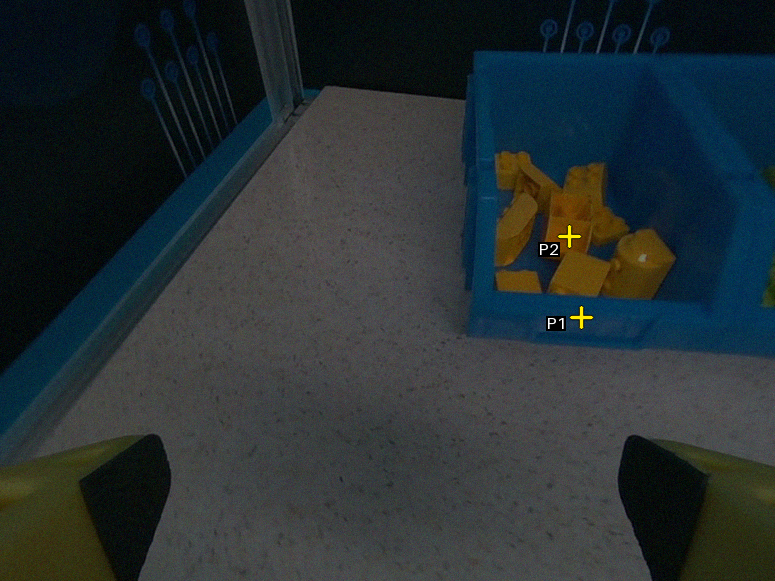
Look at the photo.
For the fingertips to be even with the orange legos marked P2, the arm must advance 0.270 m.
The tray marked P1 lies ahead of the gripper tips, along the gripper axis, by 0.180 m.
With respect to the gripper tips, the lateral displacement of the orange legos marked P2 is 0.131 m right.
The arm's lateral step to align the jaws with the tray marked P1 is 0.113 m right.
